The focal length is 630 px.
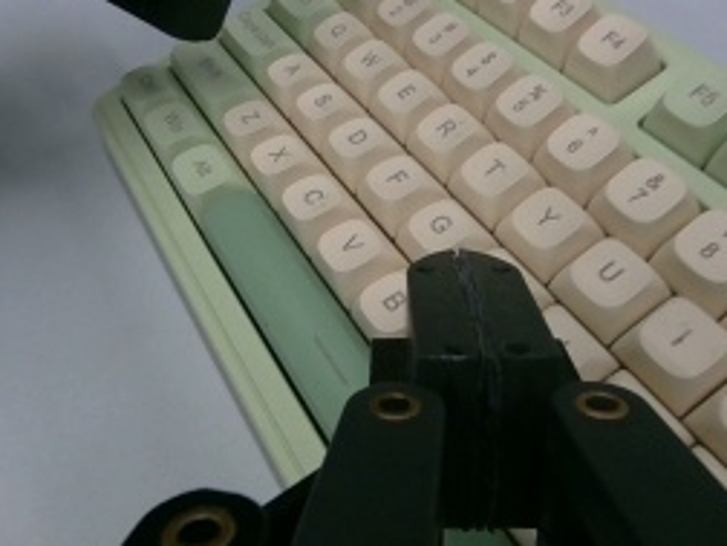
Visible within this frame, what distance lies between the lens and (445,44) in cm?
17.1

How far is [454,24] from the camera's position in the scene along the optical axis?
173 mm

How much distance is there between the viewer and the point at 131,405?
0.168 metres

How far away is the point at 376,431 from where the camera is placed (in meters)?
0.063

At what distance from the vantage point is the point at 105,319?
186 mm

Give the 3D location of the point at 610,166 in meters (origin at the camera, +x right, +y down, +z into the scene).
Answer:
(0.055, -0.024, 0.136)

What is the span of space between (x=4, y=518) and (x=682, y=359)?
0.522 feet

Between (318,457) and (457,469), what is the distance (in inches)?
2.04

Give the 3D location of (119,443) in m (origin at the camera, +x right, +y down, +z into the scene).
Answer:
(-0.061, 0.043, 0.163)

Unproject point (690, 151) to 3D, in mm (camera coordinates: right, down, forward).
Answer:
(74, -27, 137)

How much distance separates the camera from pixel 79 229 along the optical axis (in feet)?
0.688

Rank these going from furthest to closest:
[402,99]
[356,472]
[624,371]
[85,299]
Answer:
[85,299]
[402,99]
[624,371]
[356,472]

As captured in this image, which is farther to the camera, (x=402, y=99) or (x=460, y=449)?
(x=402, y=99)

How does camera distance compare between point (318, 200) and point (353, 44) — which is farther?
point (353, 44)

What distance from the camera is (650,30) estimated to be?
16.0 centimetres

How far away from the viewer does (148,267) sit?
0.637 ft

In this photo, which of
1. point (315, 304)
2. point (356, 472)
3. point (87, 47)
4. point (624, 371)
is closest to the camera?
point (356, 472)

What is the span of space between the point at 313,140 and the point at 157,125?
50 millimetres

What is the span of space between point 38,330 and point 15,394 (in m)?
0.020

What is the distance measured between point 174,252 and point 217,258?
0.53 inches

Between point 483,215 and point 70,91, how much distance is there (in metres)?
0.193

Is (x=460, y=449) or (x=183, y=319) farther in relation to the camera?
(x=183, y=319)

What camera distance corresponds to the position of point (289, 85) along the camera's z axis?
18.1cm
